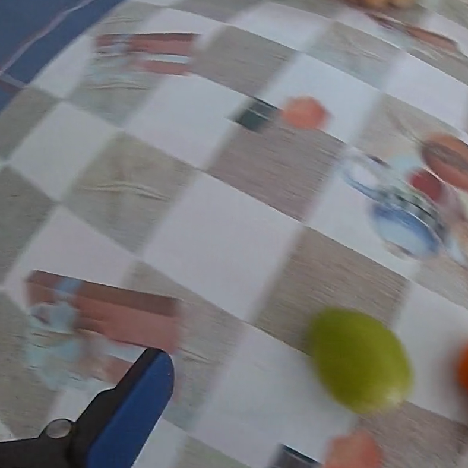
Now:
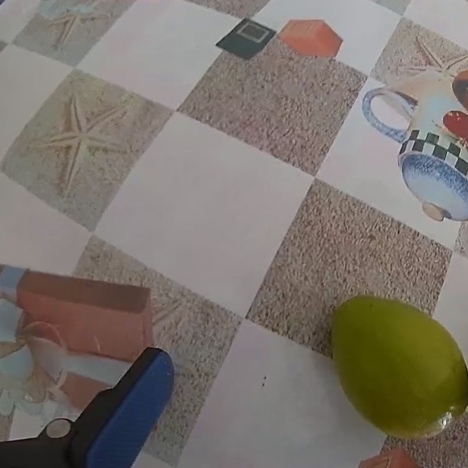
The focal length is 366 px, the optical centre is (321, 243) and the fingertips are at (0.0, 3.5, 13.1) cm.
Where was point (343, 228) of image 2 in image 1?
[323, 261]
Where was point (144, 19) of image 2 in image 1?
[174, 92]
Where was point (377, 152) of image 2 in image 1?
[352, 205]
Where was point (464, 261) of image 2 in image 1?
[419, 288]
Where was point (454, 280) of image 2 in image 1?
[410, 302]
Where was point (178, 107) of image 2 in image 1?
[201, 167]
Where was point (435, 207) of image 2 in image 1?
[397, 246]
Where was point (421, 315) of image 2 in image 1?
[381, 327]
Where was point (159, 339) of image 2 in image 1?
[183, 335]
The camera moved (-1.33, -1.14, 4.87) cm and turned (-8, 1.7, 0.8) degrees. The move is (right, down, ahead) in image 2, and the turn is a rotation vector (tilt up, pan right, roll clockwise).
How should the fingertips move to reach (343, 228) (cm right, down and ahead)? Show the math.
Match in image 1: (323, 261)
Lens distortion: small
Without the rotation = (323, 261) rotated by (8, -1.7, -0.8) degrees = (312, 210)
Shift in x = 312 - 343 = -31 px
Pixels from centre = 312 - 321 = -9 px
Depth = (focal length * move right - pixels from centre * move ahead) / shift = (366 * (-1.33) - (-9) * 4.87) / (-31) = (-486.78 - (-43.83)) / (-31) = -442.95 / (-31) = 14.3 cm
Right of the camera = (x - centre x) * depth / focal length = (343 - 321) * 14.3 / 366 = 0.9 cm
Down from the camera = (y - centre y) * depth / focal length = (228 - 243) * 14.3 / 366 = -0.6 cm
From the fingertips = (right, down, depth) - fingertips = (0.9, -0.6, 14.3) - (0.0, 3.5, 13.1) = (0.9, -4.1, 1.2) cm
If I closed now, would that point be between the fingertips? no
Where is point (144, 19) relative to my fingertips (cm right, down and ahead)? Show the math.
Match in image 1: (174, 92)
Lens distortion: too large to triangulate
Depth ~ 14.6 cm
Right of the camera ~ -9.2 cm
Down from the camera ~ -11.6 cm
From the fingertips = (right, down, depth) - fingertips = (-9.2, -11.6, 14.6) - (0.0, 3.5, 13.1) = (-9.2, -15.1, 1.5) cm
If I closed now, would that point be between the fingertips? no
